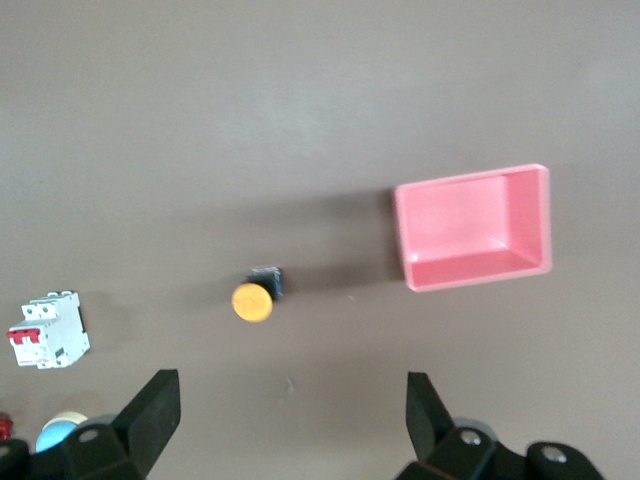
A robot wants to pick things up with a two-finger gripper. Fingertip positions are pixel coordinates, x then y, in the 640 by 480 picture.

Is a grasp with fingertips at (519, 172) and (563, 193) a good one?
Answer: No

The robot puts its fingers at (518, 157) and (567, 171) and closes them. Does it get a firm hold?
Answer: No

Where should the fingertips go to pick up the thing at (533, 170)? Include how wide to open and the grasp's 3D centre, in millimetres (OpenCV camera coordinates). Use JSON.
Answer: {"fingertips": [[498, 242], [503, 286]], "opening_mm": 52, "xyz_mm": [197, 26, 426]}

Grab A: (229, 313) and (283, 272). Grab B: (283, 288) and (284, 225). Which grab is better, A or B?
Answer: A

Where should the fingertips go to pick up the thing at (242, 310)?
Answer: [[230, 281], [282, 304]]

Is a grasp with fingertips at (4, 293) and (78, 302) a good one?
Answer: No

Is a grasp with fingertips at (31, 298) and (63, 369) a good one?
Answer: Yes

